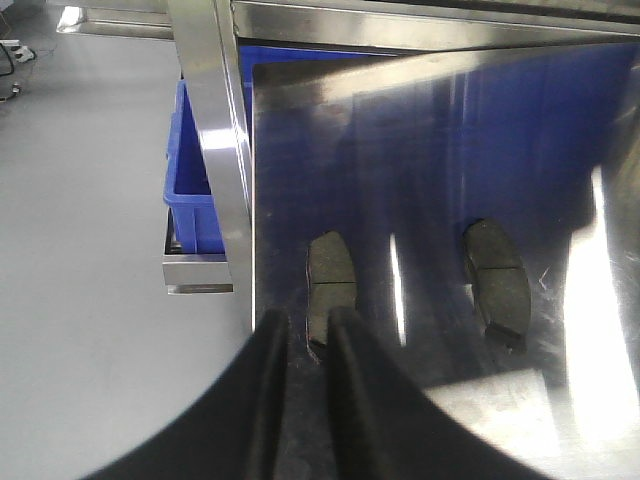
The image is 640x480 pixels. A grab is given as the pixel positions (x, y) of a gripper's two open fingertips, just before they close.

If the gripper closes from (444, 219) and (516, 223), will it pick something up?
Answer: No

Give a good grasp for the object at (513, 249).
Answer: [[453, 271], [543, 291]]

